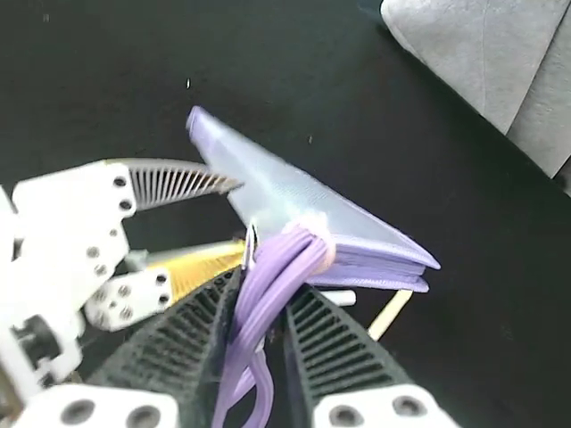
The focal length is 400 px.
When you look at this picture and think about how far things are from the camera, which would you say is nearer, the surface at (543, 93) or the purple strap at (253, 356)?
Should be the purple strap at (253, 356).
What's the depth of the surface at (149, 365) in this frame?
About 8.7 centimetres.
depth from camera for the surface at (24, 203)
About 16.2 centimetres.
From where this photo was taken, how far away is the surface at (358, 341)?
Close to 9.5 centimetres.
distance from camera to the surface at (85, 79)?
43.3 centimetres from the camera.
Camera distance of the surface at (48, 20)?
Depth: 46.1 centimetres.
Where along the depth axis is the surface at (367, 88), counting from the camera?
About 46.3 centimetres.
